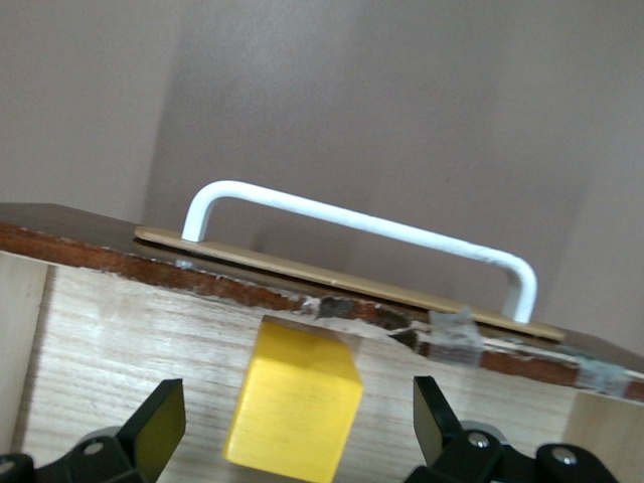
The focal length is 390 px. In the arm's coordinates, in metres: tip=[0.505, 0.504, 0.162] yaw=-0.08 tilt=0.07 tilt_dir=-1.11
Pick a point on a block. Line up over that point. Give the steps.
Block: pixel (294, 403)
Where the gripper would land: (298, 384)
Offset right in the picture ≈ -0.002 m
Offset up in the picture ≈ -0.006 m
Picture right, in the arm's axes = (cos(yaw), sin(yaw)) = (cos(-0.08), sin(-0.08)) = (0.997, -0.080)
Picture up, in the arm's axes = (-sin(yaw), cos(yaw)) = (0.080, 0.997)
Move = offset right * picture right + offset up * picture up = -0.002 * (0.997, -0.080) + (-0.006) * (0.080, 0.997) = (-0.002, -0.006) m
Target = tip + move = (0.505, 0.504) + (-0.002, -0.006) = (0.503, 0.498) m
Length of the move = sqrt((-0.002)^2 + (-0.006)^2) = 0.006 m
Lined up before moving (within 0.02 m)? 0.006 < 0.02, so yes
